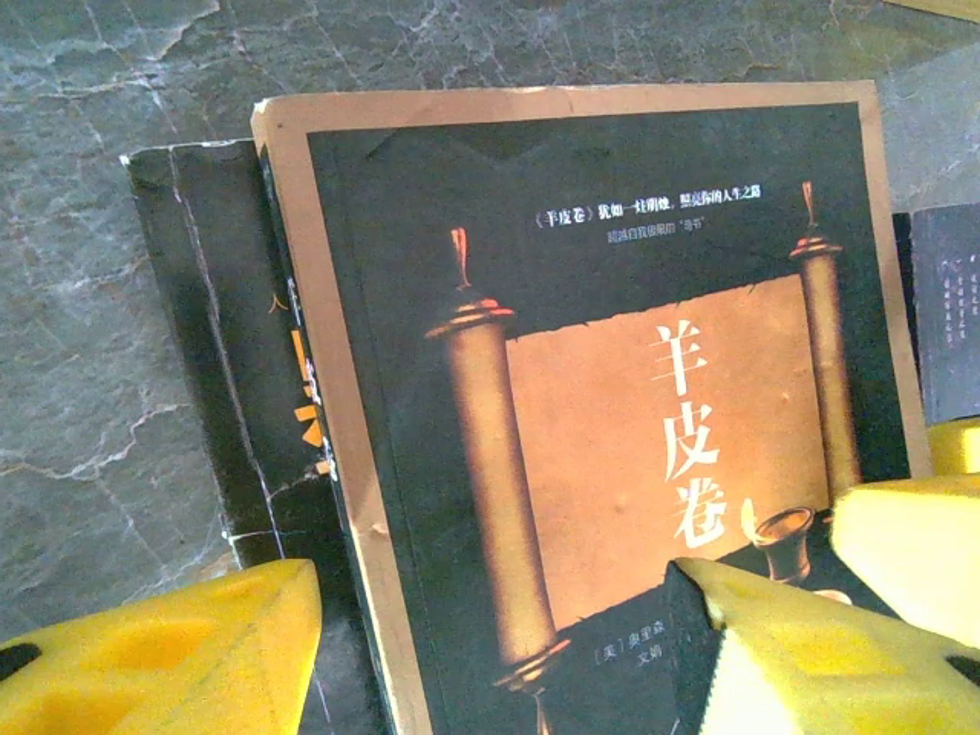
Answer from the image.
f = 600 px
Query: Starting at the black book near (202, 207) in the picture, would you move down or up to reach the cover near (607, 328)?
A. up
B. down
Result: B. down
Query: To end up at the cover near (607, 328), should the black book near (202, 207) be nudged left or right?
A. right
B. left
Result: A. right
